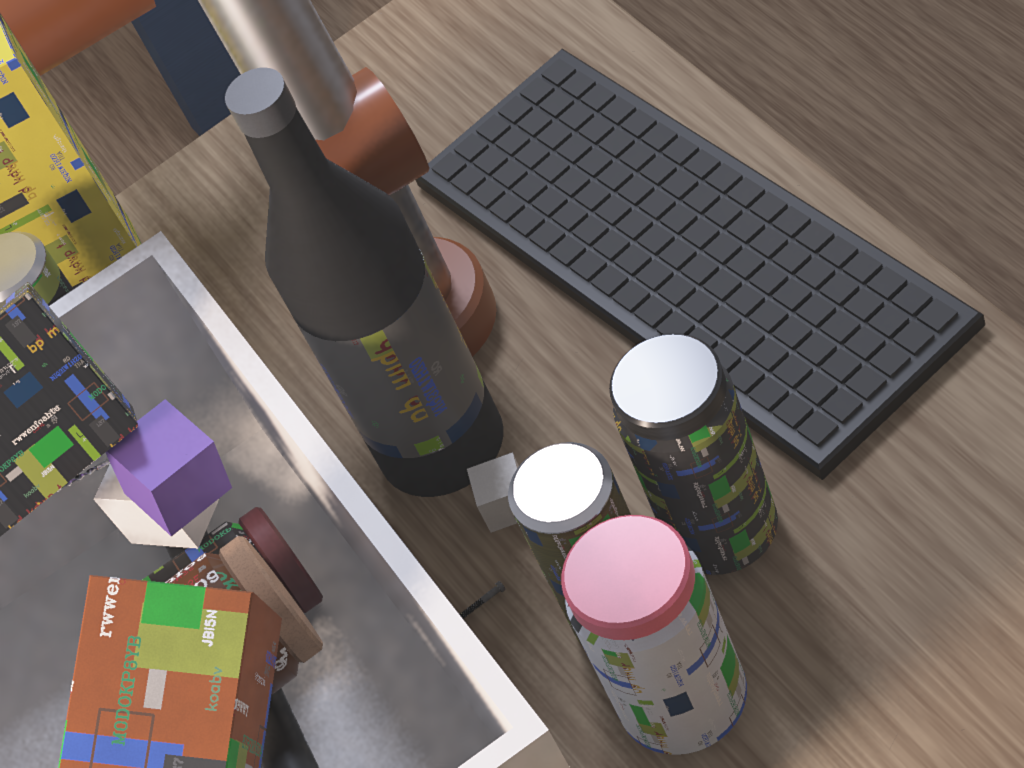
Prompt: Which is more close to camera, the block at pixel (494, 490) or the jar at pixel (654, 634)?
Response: jar

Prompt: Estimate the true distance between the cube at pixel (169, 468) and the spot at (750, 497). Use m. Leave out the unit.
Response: 0.30

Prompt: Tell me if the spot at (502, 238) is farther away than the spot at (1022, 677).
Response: yes

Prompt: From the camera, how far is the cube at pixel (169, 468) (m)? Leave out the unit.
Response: 1.19

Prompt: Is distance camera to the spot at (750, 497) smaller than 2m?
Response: yes

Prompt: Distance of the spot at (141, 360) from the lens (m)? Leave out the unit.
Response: 1.30

